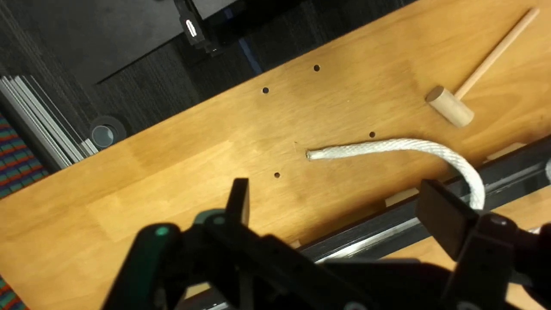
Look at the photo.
Query: Along the viewing direction, how far away is the spot at (330, 93) (centimeters)? Number only.
Result: 47.1
Query: Tell me which of the spot at (360, 282) and the bar at (361, 234) sits nearer to the lens.
Result: spot at (360, 282)
Query: Please determine whether the spot at (53, 26) is closer to the camera than the spot at (62, 263).
Result: Yes
Query: How far into the scene is the spot at (79, 261), counting from the camera (centimeters)? Number only.
Result: 55.2
Query: Please tell me the depth of the spot at (438, 40) as seen from the camera. Measure in centimeters. Number only.
Result: 44.9
